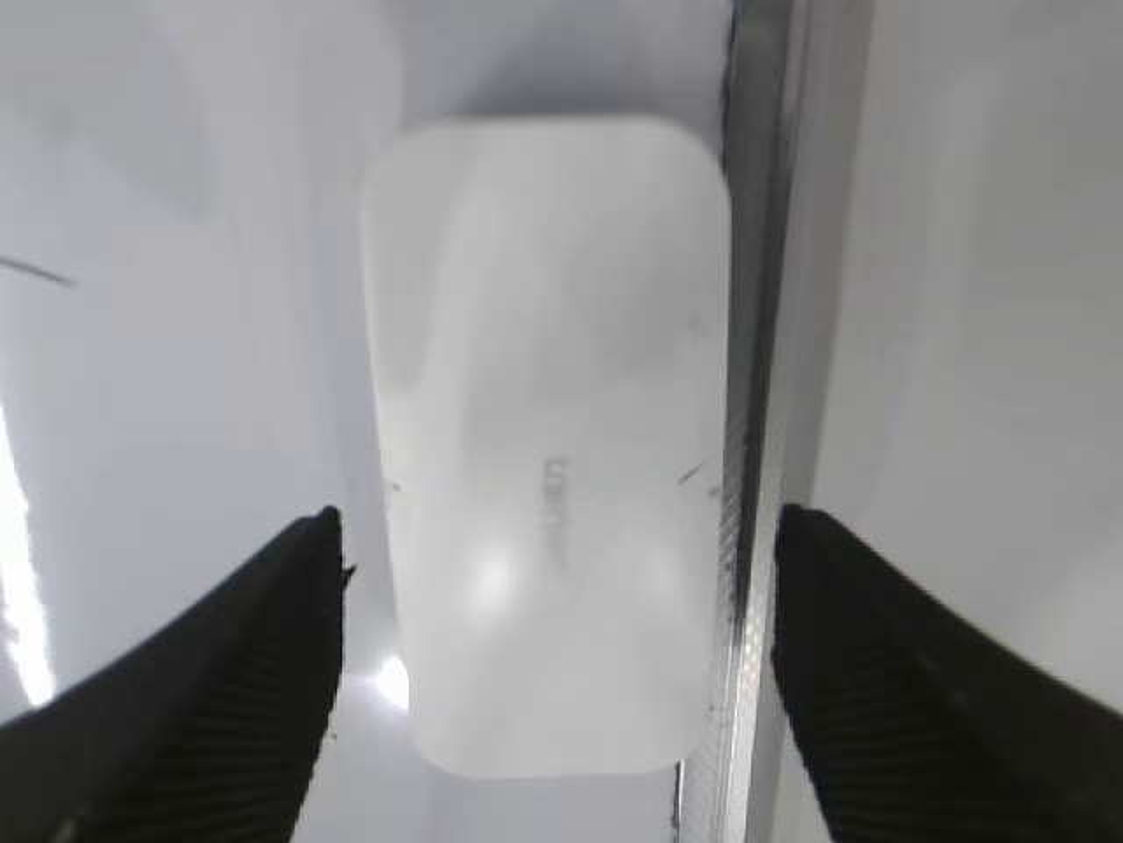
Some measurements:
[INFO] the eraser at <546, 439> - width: 6 centimeters
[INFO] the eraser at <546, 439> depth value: 15 centimeters
